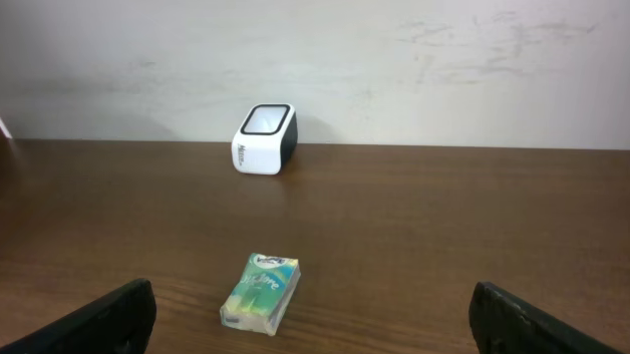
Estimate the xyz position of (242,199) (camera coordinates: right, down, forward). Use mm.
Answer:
(-111, 34, 494)

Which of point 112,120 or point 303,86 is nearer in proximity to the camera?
point 303,86

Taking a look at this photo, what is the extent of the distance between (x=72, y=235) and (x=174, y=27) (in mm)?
416

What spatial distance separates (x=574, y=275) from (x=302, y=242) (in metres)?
0.277

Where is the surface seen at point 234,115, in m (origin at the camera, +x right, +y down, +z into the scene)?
(-0.170, -0.128, 0.682)

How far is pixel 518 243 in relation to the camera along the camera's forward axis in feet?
1.175

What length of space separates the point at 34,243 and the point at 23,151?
503 mm

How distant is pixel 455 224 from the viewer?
15.64 inches

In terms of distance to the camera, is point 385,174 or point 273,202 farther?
point 385,174

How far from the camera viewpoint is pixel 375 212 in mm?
435

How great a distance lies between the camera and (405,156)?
573 mm

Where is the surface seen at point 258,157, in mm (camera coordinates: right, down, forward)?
(-95, -32, 544)

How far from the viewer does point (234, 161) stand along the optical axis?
1.849ft

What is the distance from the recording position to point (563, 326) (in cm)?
6.7

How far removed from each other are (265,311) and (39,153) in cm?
79.8

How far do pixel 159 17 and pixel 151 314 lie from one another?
2.231 ft

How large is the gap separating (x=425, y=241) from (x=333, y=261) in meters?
0.110

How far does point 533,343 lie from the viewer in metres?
0.069

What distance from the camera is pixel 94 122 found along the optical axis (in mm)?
789

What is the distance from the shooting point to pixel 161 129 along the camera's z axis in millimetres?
751

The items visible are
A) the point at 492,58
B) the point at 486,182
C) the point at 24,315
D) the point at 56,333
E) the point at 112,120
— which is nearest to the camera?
the point at 56,333

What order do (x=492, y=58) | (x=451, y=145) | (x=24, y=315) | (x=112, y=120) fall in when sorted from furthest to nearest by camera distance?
1. (x=112, y=120)
2. (x=451, y=145)
3. (x=492, y=58)
4. (x=24, y=315)

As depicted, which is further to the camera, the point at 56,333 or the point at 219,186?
the point at 219,186
